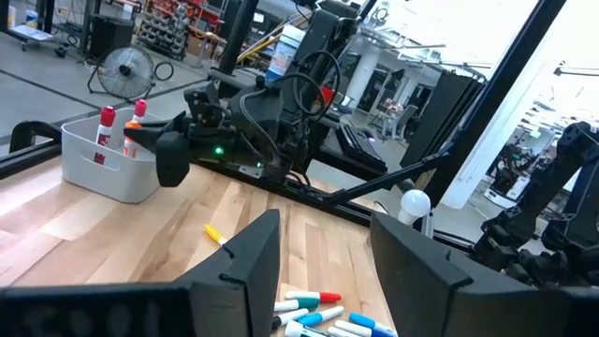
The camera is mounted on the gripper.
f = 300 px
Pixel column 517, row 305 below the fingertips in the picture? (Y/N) Y
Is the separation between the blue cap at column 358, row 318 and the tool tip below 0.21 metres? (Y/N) N
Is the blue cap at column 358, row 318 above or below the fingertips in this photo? below
